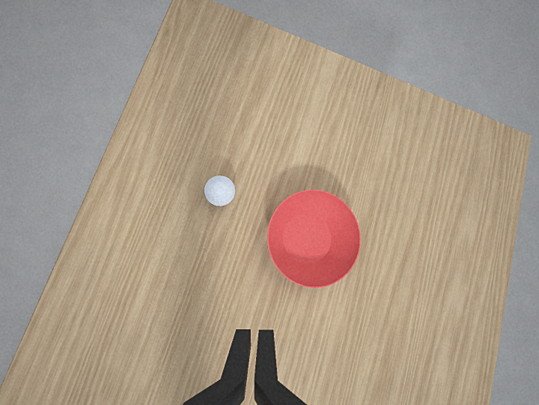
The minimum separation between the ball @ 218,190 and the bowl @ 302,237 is 57 mm.
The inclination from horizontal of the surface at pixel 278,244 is 47°.
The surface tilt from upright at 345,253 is 38°.
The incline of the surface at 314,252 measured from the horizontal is 0°.
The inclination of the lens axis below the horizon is 78°.
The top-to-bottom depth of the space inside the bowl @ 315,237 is 34 mm.
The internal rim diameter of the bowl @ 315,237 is 122 mm.
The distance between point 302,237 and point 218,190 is 133 mm.
